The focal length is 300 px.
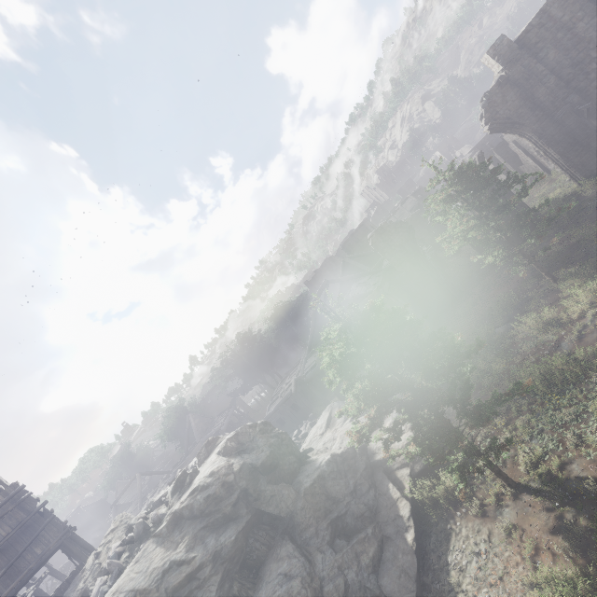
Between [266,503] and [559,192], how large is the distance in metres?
30.2

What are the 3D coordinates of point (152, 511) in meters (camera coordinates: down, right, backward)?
(9.62, -6.59, -13.48)

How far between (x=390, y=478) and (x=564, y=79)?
26806 mm

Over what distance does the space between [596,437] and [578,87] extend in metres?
23.3

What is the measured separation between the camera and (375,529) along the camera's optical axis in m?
10.5

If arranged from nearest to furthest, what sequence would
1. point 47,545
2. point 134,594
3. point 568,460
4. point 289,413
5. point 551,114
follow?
point 568,460, point 134,594, point 47,545, point 551,114, point 289,413

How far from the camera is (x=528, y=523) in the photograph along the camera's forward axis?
7.99m

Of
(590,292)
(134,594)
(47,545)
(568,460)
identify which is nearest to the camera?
(568,460)

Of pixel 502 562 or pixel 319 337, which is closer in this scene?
pixel 502 562

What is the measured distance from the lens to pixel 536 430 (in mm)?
9820

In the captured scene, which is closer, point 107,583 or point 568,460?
point 568,460

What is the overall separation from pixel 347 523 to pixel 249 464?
438cm

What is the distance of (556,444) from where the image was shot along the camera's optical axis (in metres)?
8.95

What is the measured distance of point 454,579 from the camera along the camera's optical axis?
8.23m

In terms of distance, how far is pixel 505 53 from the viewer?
19812 millimetres

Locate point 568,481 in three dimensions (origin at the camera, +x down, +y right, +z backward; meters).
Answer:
(4.92, 7.24, -8.01)

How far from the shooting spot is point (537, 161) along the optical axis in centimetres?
2844

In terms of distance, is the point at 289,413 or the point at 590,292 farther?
the point at 289,413

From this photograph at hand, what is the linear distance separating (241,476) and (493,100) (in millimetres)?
27586

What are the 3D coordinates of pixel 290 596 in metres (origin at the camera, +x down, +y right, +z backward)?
(8.67, -0.23, -8.69)

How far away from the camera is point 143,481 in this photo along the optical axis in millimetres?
51844

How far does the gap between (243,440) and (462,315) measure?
16.5 meters

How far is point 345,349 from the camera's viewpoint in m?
8.48
